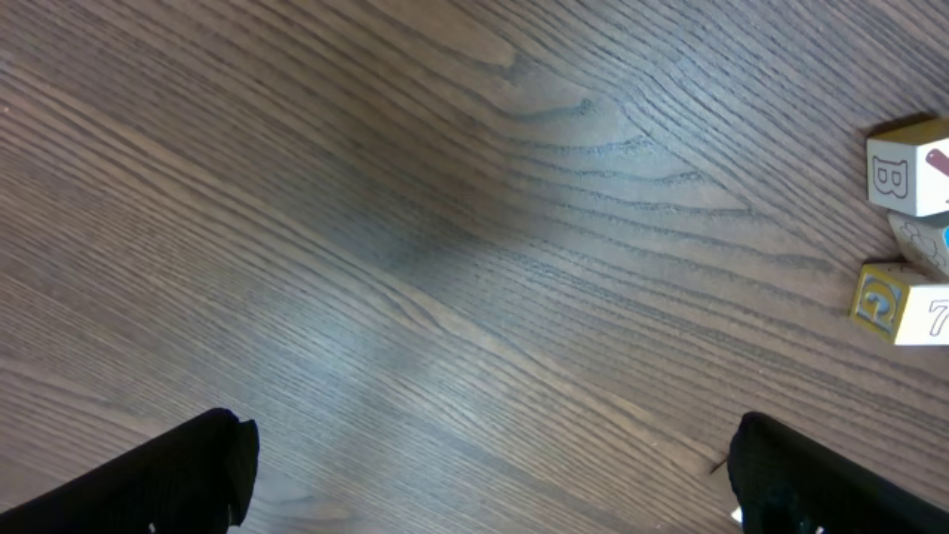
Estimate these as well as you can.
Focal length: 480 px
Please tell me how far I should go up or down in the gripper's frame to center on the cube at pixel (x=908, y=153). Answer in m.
Up by 0.029 m.
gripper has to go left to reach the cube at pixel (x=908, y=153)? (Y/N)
N
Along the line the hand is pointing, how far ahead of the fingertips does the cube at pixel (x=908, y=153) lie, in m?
Approx. 0.123 m.
